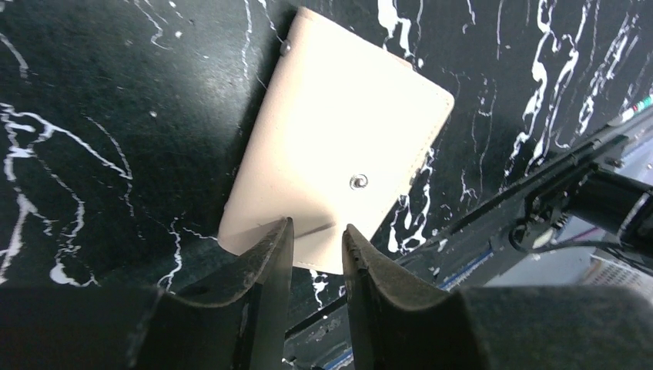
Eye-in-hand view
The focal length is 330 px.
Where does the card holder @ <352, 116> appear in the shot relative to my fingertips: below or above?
above

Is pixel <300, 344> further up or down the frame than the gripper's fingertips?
down

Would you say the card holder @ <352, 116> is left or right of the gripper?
right

